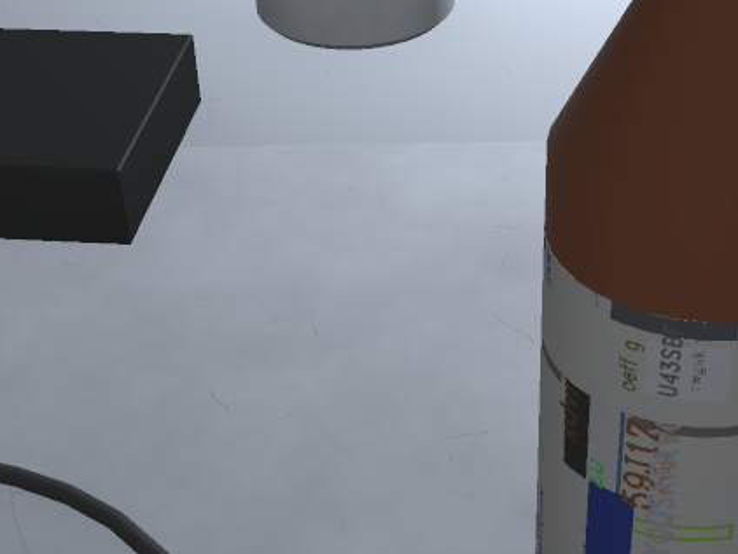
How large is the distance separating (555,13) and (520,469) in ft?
1.04

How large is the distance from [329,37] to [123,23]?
4.09 inches

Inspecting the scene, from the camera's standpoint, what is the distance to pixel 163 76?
1.960 ft

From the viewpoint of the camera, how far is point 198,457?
0.46m

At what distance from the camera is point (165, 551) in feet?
1.38

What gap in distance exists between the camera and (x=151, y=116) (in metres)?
0.57

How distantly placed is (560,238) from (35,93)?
0.33m

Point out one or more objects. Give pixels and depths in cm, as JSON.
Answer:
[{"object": "bottle", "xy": [696, 322], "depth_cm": 30.1}]

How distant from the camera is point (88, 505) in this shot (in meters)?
0.44

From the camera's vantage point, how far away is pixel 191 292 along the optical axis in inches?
20.93

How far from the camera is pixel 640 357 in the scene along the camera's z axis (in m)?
0.31

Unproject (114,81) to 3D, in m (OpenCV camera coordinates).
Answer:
(-0.098, -0.075, 0.595)

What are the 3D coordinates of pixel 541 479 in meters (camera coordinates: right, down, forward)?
(0.041, 0.049, 0.364)

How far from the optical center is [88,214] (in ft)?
1.81
